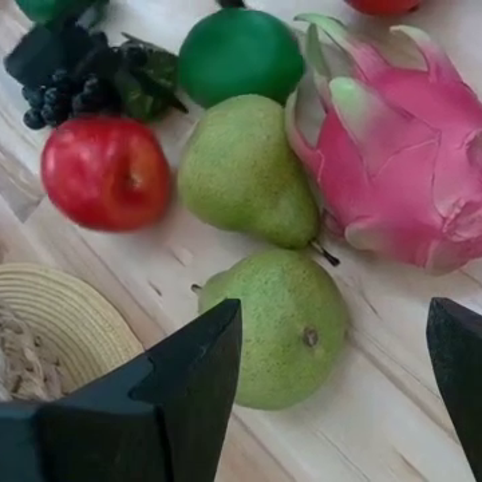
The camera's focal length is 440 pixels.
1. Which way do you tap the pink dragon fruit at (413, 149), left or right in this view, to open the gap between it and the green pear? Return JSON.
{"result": "right"}
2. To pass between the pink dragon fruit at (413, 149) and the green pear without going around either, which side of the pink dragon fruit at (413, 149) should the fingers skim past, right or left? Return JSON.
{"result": "left"}
